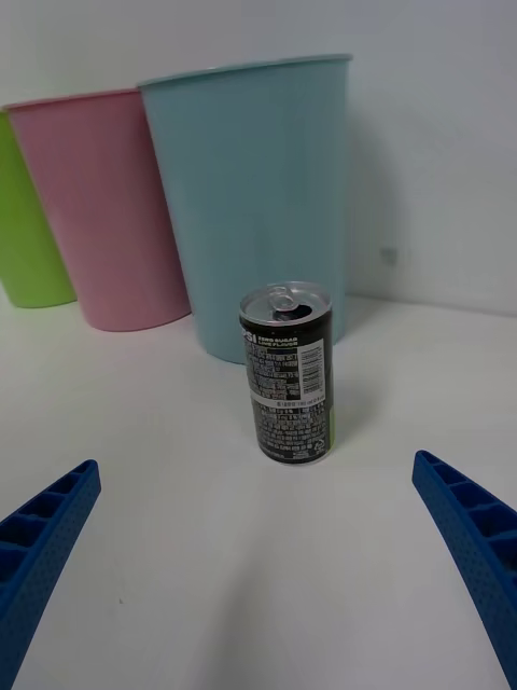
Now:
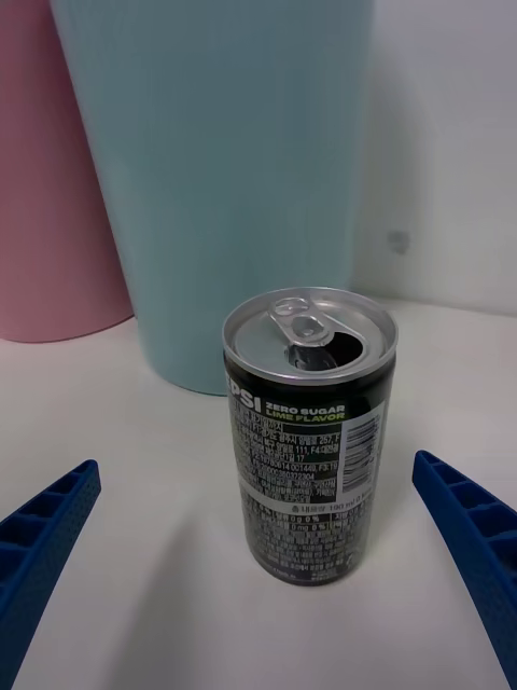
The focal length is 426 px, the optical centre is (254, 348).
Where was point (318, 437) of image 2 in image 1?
[285, 356]
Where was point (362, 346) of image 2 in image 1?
[312, 310]
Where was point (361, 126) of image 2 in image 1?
[341, 180]
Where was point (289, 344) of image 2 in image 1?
[274, 310]
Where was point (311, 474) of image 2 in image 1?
[285, 380]
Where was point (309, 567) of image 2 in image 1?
[291, 448]
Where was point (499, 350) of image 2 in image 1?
[459, 336]
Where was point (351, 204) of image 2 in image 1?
[338, 231]
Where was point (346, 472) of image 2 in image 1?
[304, 380]
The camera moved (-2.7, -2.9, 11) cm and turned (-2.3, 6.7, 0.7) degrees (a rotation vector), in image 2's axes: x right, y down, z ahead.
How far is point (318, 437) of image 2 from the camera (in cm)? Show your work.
Same point in image 1: (285, 356)
Lens distortion: small
Without the rotation = (285, 356) rotated by (2.3, -6.7, -0.7) degrees = (235, 339)
Shift in y = 339 - 437 = -98 px
Pixels from centre = 339 - 348 = -9 px
Depth = (focal length * move down - pixels from centre * move ahead) / shift = (426 * (-2.9) - (-9) * 11) / (-98) = (-1235.4 - (-99)) / (-98) = -1136.4 / (-98) = 11.6 cm
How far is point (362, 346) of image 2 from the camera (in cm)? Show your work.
Same point in image 1: (312, 310)
Lens distortion: small
Without the rotation = (312, 310) rotated by (2.3, -6.7, -0.7) degrees = (261, 293)
Shift in x = 261 - 362 = -101 px
Pixels from centre = 261 - 254 = 7 px
Depth = (focal length * move right - pixels from centre * move ahead) / shift = (426 * (-2.7) - 7 * 11) / (-101) = (-1150.2 - 77) / (-101) = -1227.2 / (-101) = 12.2 cm
